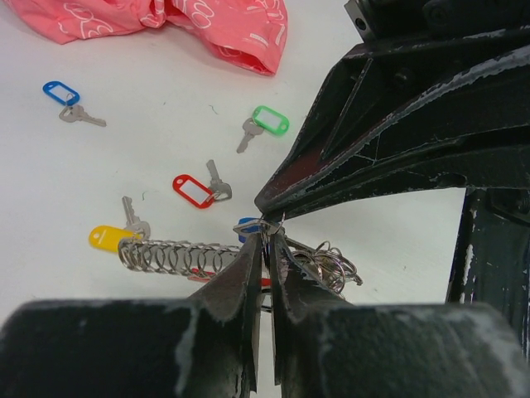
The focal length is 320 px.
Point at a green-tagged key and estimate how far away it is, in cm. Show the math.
Pixel: (269, 121)
Edge pixels: (253, 111), (287, 130)
Span in pixels = √((287 - 253)² + (130 - 111)²) = 39 px
True span ≈ 4.7 cm
Depth = focal length × true span / span in pixels = 320 × 4.7 / 39 = 38.6 cm
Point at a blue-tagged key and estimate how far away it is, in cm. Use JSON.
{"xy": [62, 90], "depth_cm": 37.1}
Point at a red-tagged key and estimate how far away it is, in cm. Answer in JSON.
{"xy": [195, 191], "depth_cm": 32.6}
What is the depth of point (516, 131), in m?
0.092
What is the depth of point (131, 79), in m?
0.395
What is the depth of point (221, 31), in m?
0.392
